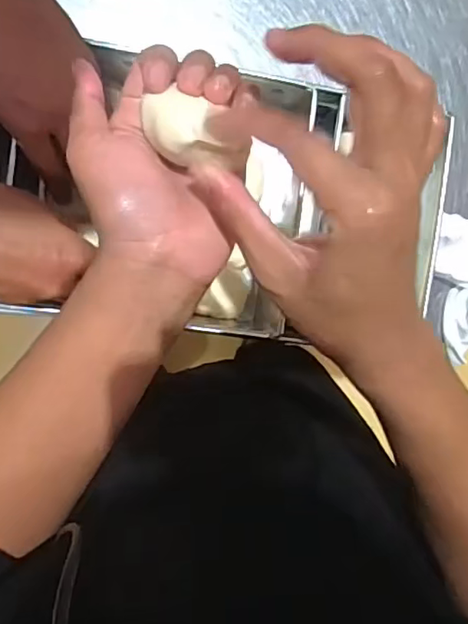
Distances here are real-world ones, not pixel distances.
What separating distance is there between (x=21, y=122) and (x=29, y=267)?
10.8cm

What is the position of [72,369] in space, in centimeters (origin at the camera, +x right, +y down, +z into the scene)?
(-7.9, 2.7, 27.9)

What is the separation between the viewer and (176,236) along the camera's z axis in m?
0.263

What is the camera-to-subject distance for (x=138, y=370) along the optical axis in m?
0.293

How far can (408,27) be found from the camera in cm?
55.4

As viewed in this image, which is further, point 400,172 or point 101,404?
point 101,404

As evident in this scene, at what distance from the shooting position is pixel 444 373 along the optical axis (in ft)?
0.938

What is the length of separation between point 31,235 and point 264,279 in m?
0.182

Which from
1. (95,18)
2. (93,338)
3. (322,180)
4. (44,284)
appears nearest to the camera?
(322,180)

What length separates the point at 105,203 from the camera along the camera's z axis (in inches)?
10.19

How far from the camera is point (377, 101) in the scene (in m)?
0.220

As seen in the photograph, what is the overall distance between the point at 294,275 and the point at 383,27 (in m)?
0.420

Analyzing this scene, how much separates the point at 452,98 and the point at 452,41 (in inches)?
2.30

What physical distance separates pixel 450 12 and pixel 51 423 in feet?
1.804

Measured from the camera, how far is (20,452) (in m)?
0.289

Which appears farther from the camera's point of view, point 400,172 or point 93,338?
point 93,338

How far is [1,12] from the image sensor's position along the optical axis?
1.146ft

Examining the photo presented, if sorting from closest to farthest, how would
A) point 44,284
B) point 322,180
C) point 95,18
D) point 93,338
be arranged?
point 322,180, point 93,338, point 44,284, point 95,18

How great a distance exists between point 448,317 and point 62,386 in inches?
16.86

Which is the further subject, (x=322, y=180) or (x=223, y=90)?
(x=223, y=90)

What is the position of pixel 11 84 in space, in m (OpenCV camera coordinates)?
(-0.151, -0.155, 0.376)

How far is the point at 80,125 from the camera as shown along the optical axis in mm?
274

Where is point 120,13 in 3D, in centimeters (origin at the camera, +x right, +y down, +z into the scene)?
(-10.6, -28.0, 51.3)
